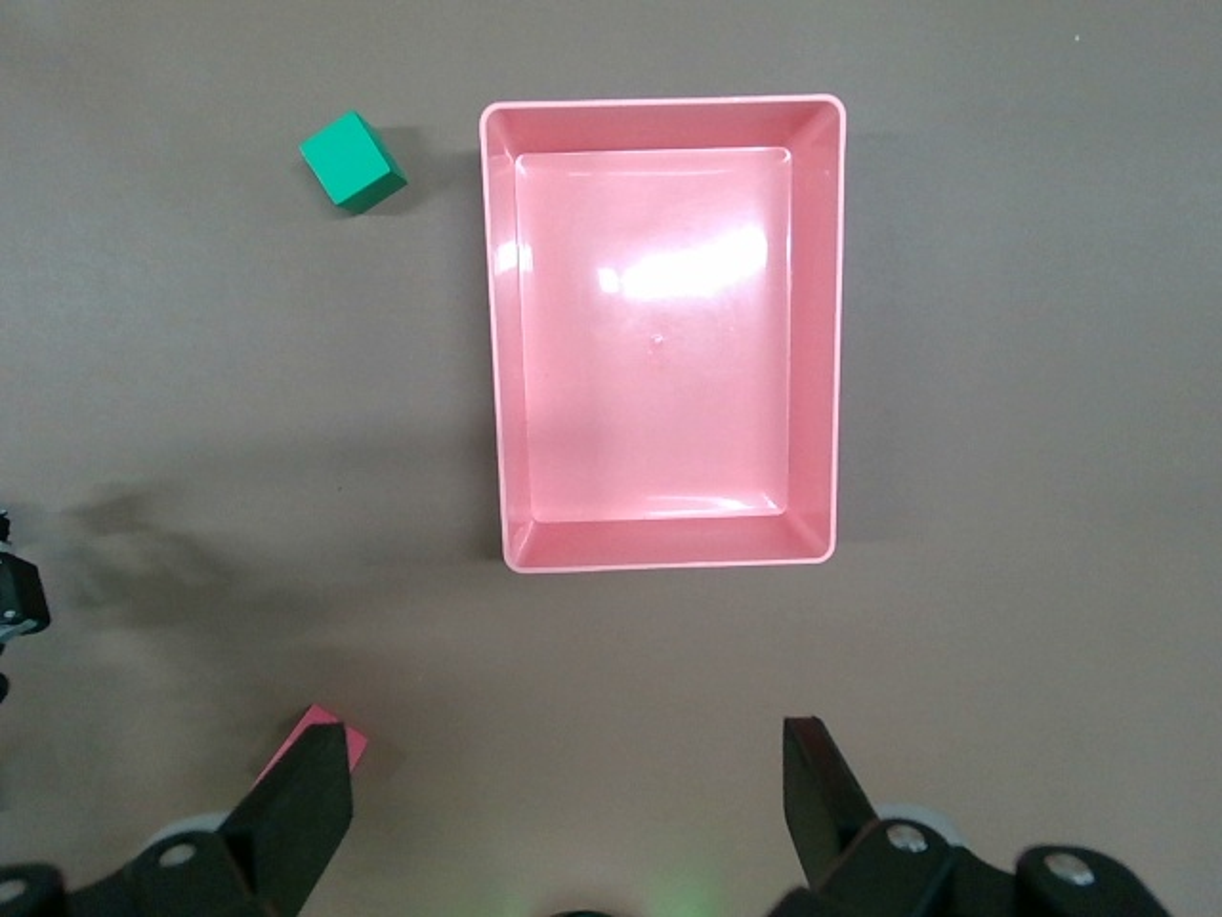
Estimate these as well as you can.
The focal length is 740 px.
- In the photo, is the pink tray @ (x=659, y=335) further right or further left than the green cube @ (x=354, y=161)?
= right
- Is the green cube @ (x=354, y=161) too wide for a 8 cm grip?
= No
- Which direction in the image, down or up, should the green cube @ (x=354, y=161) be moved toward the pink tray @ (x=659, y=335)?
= down
